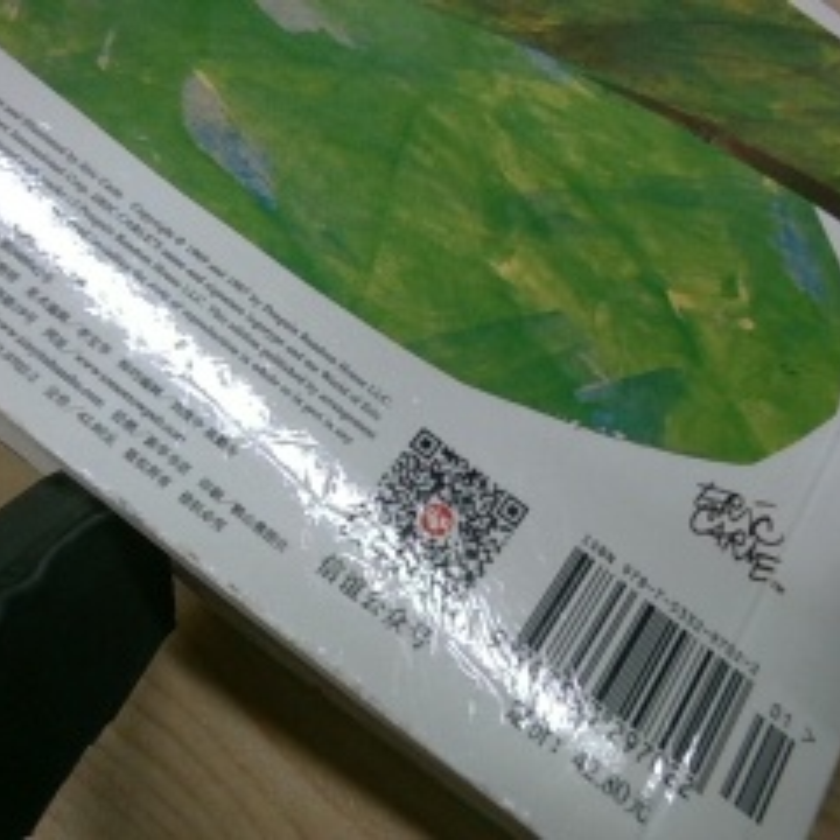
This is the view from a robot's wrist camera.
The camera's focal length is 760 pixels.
Question: If every pixel's x is replaced by the image width minus x, which side of the QR code @ (449, 516) does the barcode @ (617, 649) land on, right or left?
Answer: left

Question: A box must be placed so both the barcode @ (617, 649) and the QR code @ (449, 516) are to its right in the image. Which one should it sit just beside, the QR code @ (449, 516) or the barcode @ (617, 649)?
Answer: the QR code

